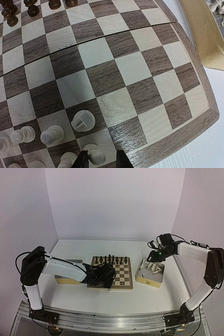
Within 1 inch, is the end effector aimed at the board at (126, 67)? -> no
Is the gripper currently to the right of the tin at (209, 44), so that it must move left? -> no
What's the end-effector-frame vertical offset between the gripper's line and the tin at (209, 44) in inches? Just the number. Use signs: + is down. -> -3.4
